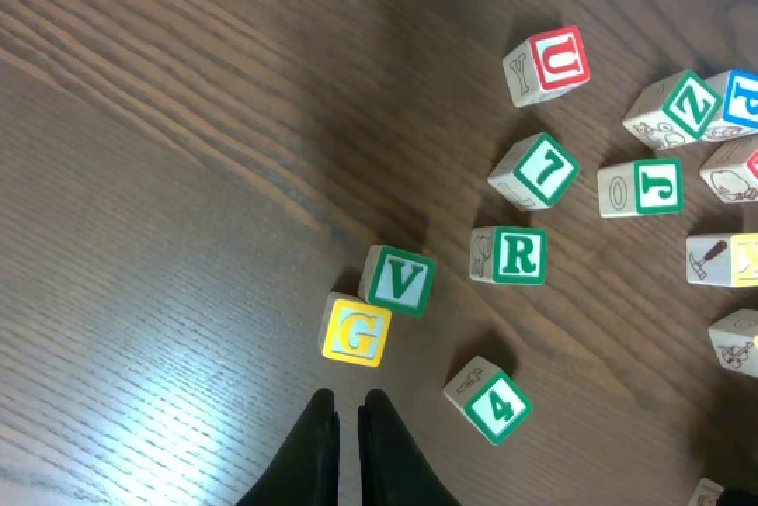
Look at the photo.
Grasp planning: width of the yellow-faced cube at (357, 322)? 3.3 centimeters or so.
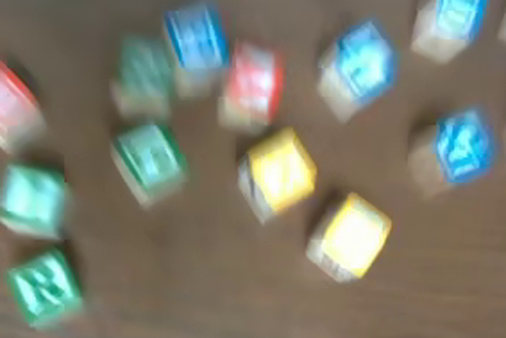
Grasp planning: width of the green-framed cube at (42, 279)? 3.1 centimeters or so.
